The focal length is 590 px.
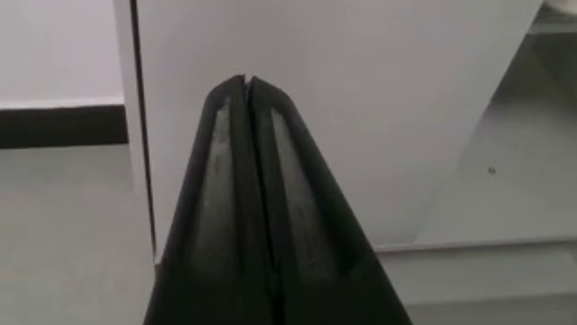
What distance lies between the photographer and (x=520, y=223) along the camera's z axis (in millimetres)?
613

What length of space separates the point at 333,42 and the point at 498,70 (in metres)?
0.120

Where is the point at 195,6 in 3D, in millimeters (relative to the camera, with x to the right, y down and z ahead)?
(-52, -86, 310)

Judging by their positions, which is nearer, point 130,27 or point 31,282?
point 130,27

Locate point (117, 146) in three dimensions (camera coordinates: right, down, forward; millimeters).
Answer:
(-220, -21, 722)

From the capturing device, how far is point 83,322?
61.0cm

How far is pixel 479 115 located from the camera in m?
0.432

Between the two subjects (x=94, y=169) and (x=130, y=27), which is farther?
(x=94, y=169)

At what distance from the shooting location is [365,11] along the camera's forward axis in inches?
13.34

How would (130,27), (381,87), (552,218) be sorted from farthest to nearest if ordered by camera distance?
(552,218)
(381,87)
(130,27)

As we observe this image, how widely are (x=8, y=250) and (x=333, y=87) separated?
0.456m

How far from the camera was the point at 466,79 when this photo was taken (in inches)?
15.82

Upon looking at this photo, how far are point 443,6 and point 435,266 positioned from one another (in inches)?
16.76

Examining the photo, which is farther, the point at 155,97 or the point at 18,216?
the point at 18,216

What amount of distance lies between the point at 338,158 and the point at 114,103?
35.4cm

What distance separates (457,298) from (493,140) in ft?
0.625

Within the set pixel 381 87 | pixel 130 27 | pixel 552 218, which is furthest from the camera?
pixel 552 218

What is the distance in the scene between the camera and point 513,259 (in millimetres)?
731

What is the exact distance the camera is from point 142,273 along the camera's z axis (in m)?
0.649

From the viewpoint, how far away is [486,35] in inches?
14.69

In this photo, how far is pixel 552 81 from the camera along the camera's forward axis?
0.720m

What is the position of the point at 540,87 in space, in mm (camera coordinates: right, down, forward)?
(286, -89, 717)

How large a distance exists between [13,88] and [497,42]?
52.3cm
